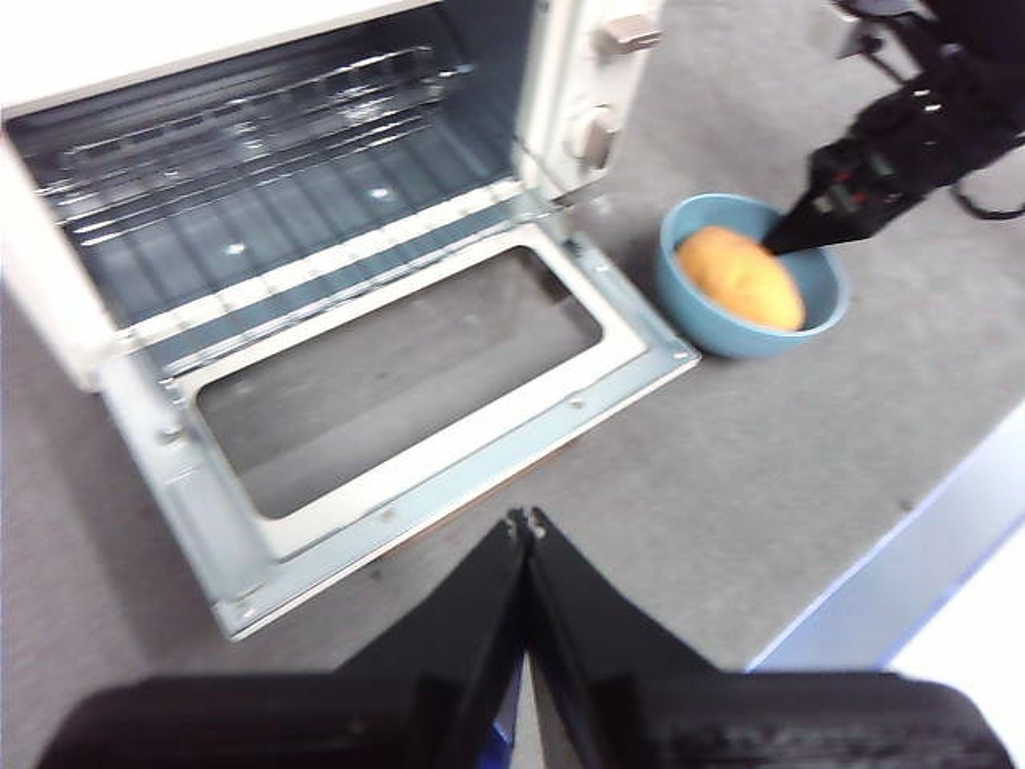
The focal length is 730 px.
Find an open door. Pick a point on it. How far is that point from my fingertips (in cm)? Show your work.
Where the fingertips would meet: pixel (530, 560), depth ≈ 12.3 cm
Open door: pixel (625, 361), depth ≈ 42.7 cm
Ahead = object depth - fingertip depth = 42.7 - 12.3 = 30.4 cm
Right of the fingertips ≈ 5.8 cm
Down from the fingertips ≈ -4.4 cm
Distance = sqrt(ahead^2 + right^2 + down^2) = sqrt(30.4^2 + 5.8^2 + (-4.4)^2) = 31.3 cm
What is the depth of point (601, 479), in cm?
43.1
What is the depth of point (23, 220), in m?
0.284
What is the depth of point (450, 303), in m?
0.482
